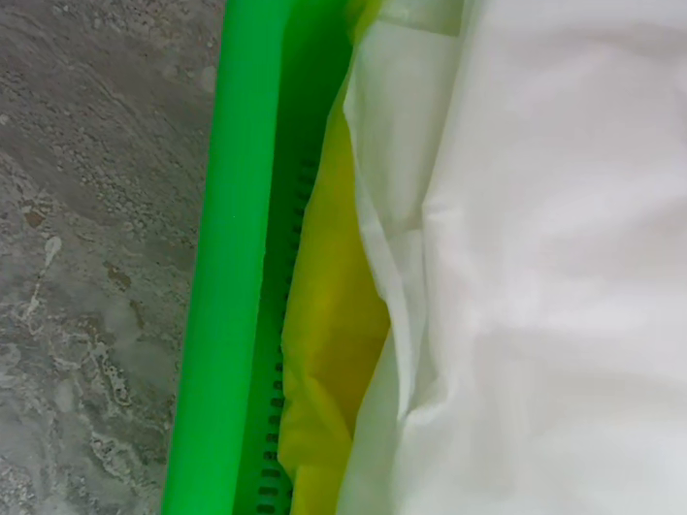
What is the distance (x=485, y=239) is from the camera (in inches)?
6.25

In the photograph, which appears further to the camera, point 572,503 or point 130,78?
point 130,78

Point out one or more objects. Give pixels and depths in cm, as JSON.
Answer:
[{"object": "bright green perforated plastic basket", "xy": [242, 254], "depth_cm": 15.8}]

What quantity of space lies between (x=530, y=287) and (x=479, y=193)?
25mm

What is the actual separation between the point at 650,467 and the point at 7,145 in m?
0.23

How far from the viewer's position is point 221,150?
0.535 feet

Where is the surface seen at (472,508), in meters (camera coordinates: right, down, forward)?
(0.030, 0.055, 0.146)

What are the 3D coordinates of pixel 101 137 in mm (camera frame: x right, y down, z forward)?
(-88, -39, 248)

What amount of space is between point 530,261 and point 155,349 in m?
0.15

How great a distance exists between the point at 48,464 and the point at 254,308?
0.400 feet

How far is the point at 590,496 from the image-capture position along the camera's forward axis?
150 mm

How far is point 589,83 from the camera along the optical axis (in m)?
0.18

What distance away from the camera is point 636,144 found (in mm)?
173

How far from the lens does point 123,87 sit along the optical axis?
252 mm

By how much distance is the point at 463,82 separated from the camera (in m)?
0.17

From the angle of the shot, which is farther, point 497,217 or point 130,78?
point 130,78

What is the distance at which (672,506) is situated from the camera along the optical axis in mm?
153
